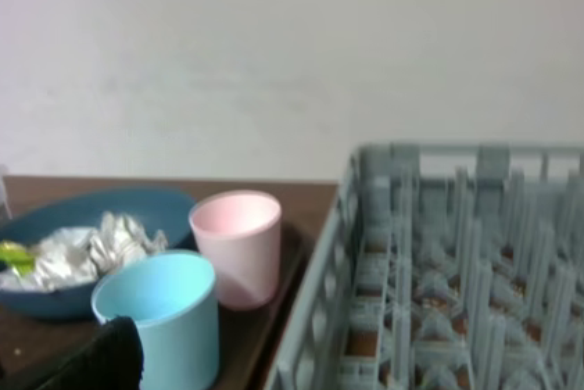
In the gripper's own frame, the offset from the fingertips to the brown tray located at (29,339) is 26.8 cm left, 19.4 cm down and 20.9 cm forward.
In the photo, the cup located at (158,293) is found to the left of the gripper.
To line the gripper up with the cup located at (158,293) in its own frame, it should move 14.2 cm left and 13.2 cm down.
